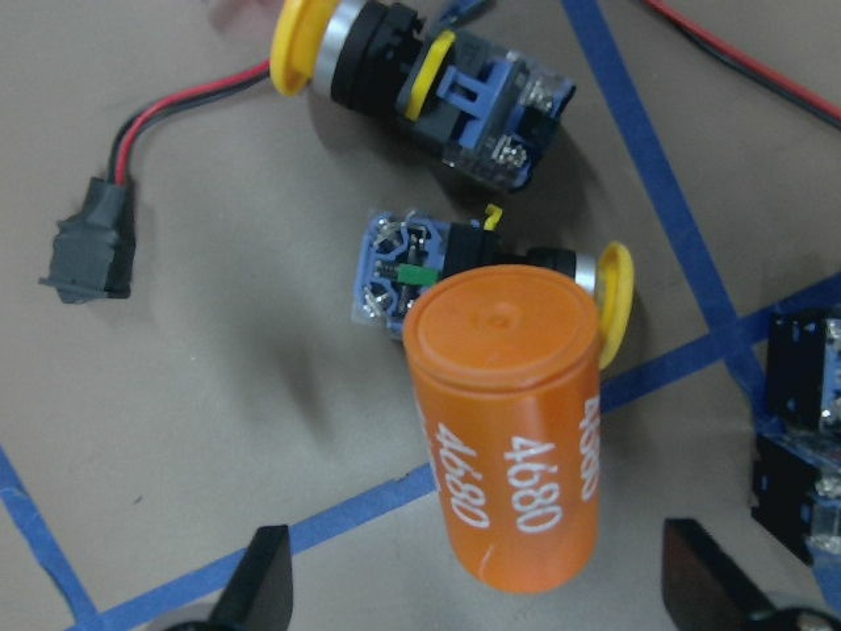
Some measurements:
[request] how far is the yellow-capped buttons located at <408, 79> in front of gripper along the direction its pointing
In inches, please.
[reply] 0.3 in or so.
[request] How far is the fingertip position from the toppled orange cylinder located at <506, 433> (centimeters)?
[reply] About 4.2 cm.
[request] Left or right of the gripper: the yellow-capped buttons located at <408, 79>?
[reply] Left, judging by the image.
